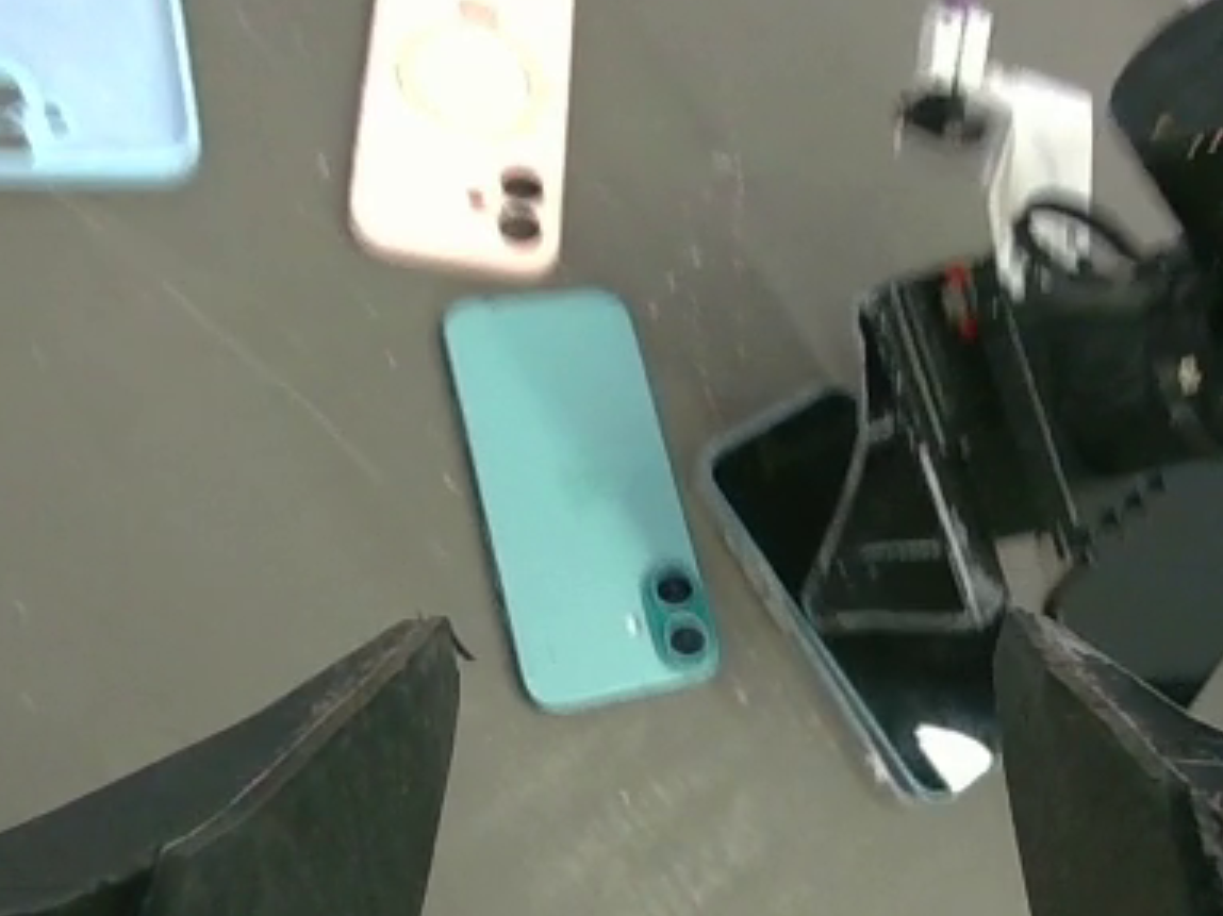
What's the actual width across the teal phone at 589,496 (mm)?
about 72 mm
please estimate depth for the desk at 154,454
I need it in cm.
about 38.8 cm
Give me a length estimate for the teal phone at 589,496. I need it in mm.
about 149 mm
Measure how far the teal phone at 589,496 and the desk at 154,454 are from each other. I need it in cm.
about 14.0 cm
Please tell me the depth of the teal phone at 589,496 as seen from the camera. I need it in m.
about 0.433 m
